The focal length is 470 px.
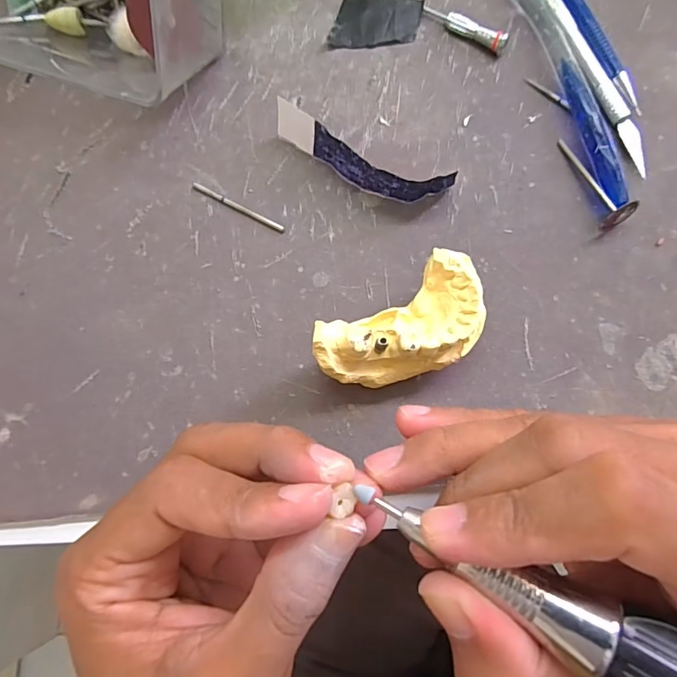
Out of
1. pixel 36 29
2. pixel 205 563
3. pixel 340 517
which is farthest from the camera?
pixel 36 29

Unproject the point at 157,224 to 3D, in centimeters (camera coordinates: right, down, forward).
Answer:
(-7.7, -4.9, 20.7)

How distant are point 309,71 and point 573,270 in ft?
0.489

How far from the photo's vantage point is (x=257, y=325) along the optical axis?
7.72 inches

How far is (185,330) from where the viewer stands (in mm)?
198

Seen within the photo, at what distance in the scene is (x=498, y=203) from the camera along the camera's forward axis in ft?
0.659

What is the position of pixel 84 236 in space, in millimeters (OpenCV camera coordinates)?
(-106, -43, 208)

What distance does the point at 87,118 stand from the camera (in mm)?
217

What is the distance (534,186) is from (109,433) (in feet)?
0.679

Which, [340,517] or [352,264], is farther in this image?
[352,264]

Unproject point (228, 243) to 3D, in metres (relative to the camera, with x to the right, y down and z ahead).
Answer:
(-0.046, -0.040, 0.204)

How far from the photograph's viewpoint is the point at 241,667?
118 mm

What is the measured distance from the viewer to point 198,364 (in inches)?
7.67

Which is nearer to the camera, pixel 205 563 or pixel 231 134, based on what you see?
pixel 205 563

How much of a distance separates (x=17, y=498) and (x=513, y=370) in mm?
201

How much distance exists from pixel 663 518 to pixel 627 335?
0.123 metres

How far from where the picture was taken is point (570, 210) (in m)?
0.198

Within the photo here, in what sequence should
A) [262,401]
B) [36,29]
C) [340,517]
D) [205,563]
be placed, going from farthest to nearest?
[36,29] > [262,401] > [205,563] > [340,517]

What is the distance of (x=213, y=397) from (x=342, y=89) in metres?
0.149

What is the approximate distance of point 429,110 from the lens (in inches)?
8.29

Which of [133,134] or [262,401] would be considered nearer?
[262,401]

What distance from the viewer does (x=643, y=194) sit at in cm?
19.8

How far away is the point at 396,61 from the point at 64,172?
15.5 centimetres
